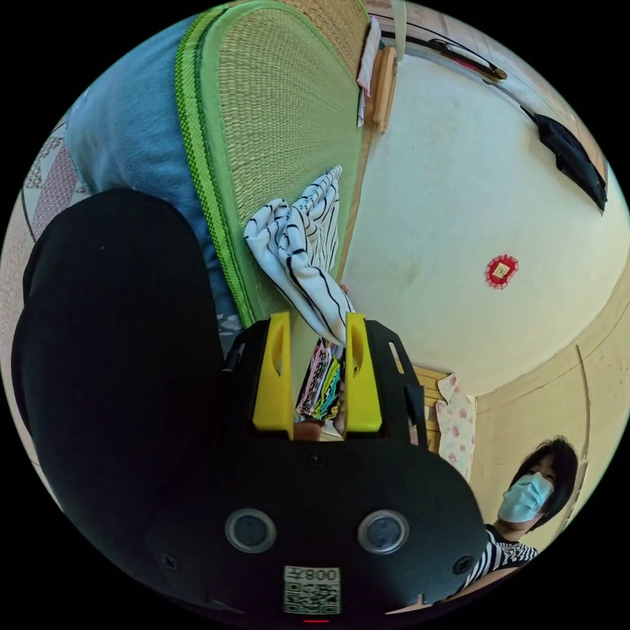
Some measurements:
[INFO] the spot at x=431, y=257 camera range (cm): 110.4
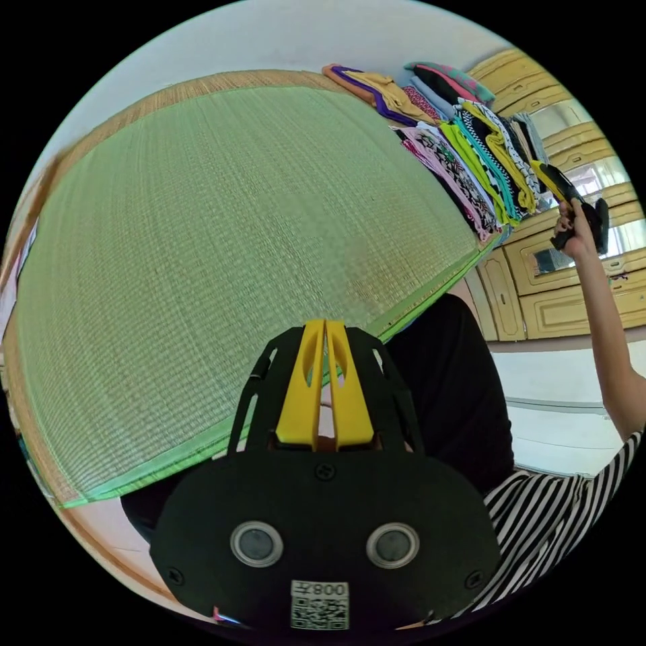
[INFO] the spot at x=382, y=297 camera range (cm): 35.2
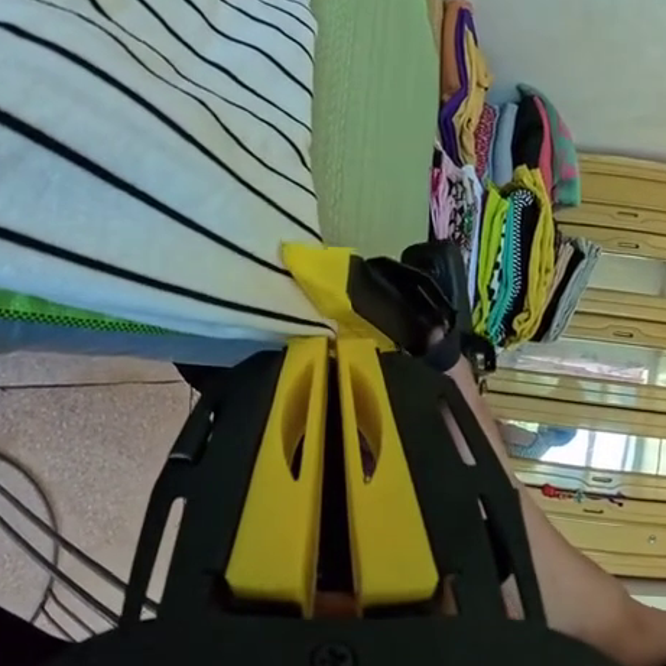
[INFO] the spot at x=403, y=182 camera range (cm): 67.1
